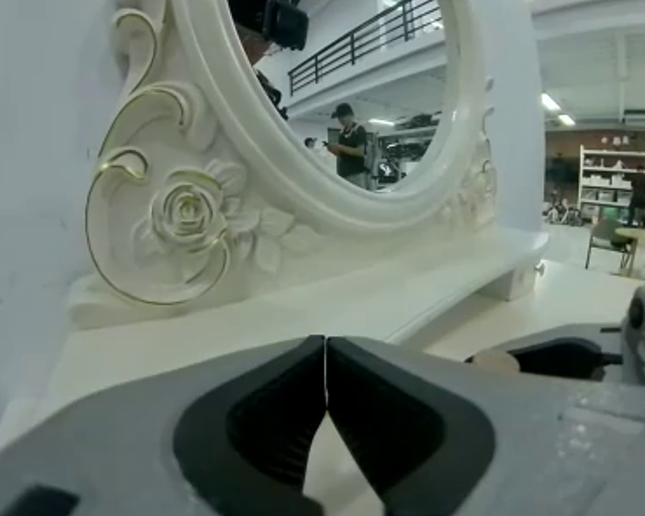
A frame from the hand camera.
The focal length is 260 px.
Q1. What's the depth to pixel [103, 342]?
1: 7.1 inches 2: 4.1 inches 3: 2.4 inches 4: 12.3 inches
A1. 1

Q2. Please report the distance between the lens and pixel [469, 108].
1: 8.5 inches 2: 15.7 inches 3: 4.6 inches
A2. 2

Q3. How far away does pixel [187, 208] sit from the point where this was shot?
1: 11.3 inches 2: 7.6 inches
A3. 2

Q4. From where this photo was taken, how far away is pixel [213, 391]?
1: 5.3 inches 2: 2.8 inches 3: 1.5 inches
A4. 2

